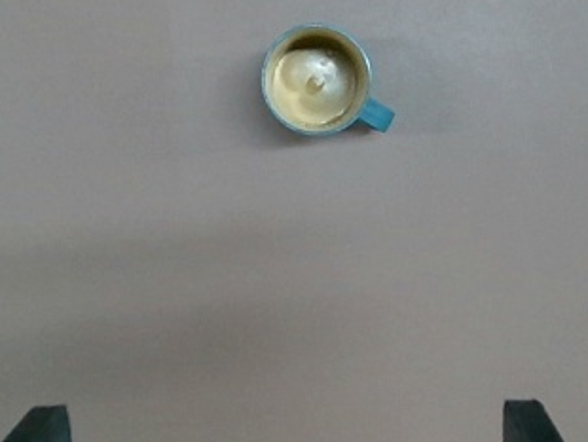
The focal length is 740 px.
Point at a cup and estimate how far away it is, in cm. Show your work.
Location: (317, 69)
Endpoints: (261, 84), (371, 75)
Apparent size = √((371 - 261)² + (84 - 75)²) = 110 px
Real size ≈ 9.3 cm
Distance from the camera = focal length × real size / apparent size = 740 × 9.3 / 110 = 62.6 cm
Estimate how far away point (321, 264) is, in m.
0.64
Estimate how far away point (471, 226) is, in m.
0.64
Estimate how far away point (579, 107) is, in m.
0.64
